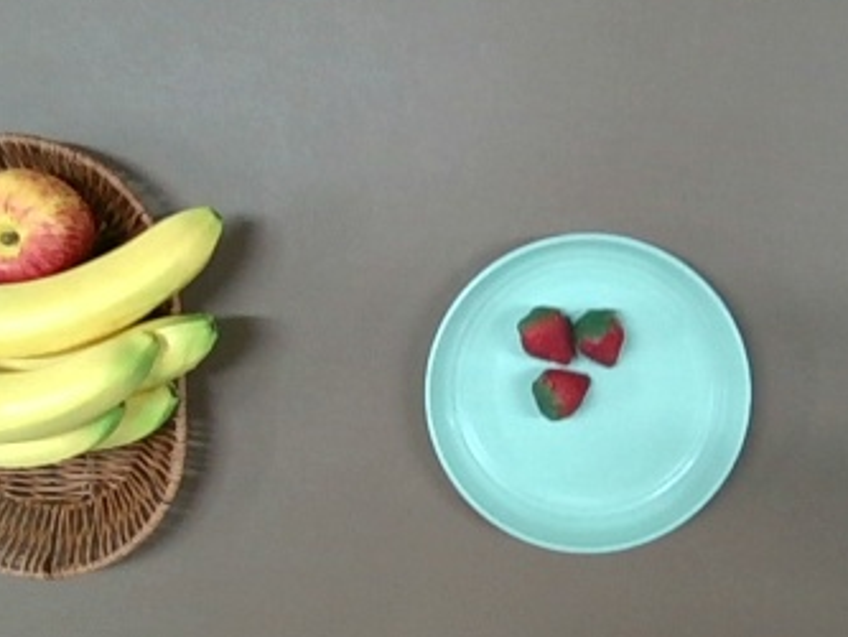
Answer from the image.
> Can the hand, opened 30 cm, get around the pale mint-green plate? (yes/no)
Yes
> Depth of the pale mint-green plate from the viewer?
Approx. 63.2 cm
